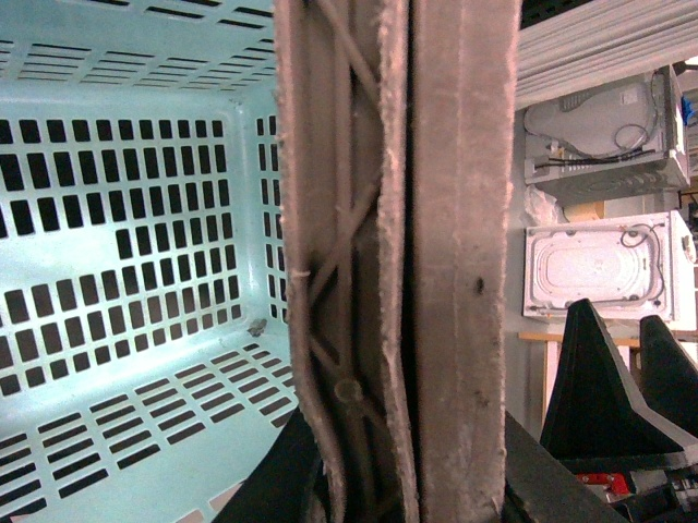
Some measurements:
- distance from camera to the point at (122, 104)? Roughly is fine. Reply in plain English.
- The point at (122, 104) is at a depth of 0.28 m.
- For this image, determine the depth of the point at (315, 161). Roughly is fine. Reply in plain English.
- The depth of the point at (315, 161) is 0.07 m.
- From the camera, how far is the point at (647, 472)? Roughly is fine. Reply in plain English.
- The point at (647, 472) appears at a camera distance of 0.16 m.
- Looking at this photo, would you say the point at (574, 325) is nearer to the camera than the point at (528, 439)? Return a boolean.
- False
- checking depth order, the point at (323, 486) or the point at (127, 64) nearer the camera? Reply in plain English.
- Between the point at (323, 486) and the point at (127, 64), the one that comes first in depth is the point at (323, 486).
